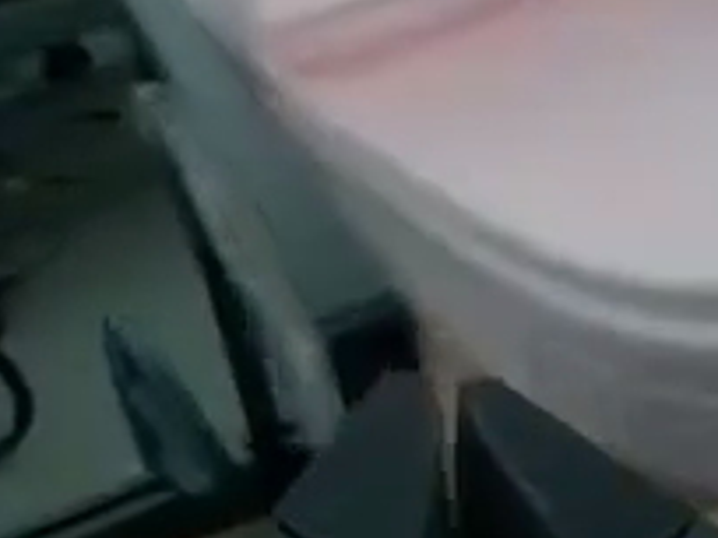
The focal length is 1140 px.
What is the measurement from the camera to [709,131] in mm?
149

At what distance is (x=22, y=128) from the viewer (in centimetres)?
323.7

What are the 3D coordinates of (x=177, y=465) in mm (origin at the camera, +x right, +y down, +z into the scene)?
(-62, 67, 390)

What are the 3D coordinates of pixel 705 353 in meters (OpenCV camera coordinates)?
(0.035, 0.008, 0.115)

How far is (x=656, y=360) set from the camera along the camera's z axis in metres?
0.120

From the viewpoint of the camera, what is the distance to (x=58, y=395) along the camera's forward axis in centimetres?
202.9

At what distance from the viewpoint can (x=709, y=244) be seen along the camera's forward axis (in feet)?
0.402

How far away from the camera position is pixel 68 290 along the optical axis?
2383mm

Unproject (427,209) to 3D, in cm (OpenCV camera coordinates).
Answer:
(0.9, -0.8, 15.7)

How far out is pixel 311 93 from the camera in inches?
8.02

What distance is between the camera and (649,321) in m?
0.121

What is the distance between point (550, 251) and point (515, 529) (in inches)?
2.09

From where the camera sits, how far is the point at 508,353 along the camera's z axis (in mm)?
143
